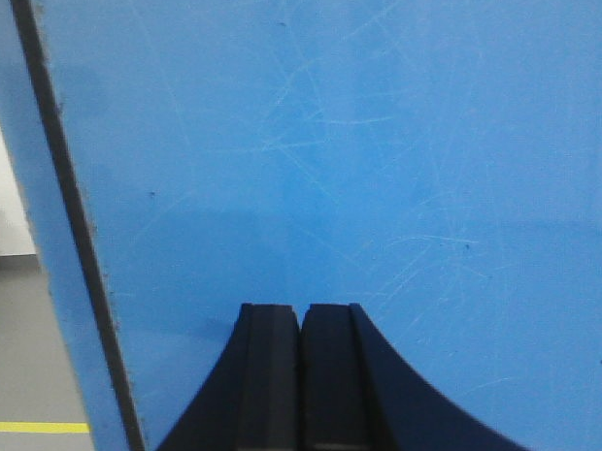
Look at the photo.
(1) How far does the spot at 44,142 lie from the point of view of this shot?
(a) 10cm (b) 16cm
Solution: b
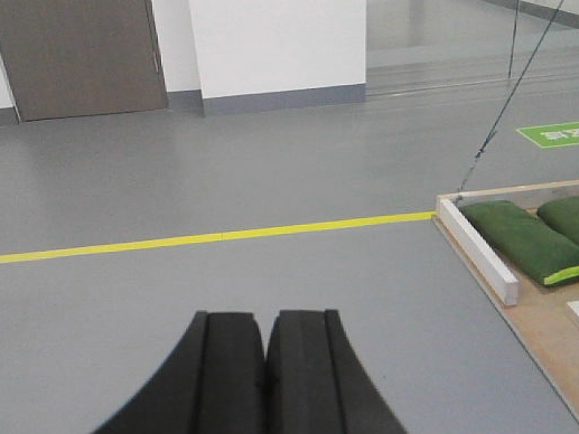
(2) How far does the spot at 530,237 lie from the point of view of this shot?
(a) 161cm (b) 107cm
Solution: a
